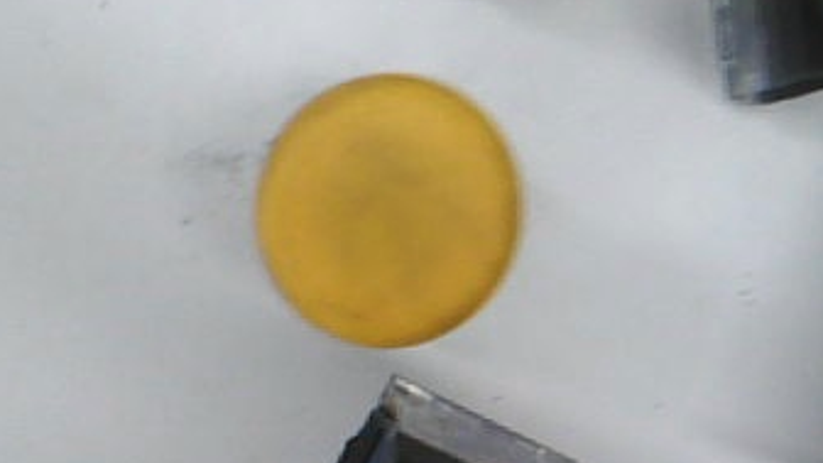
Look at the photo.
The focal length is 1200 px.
For a two-finger grasp, how wide is the yellow button at 390,180?

about 0.036 meters

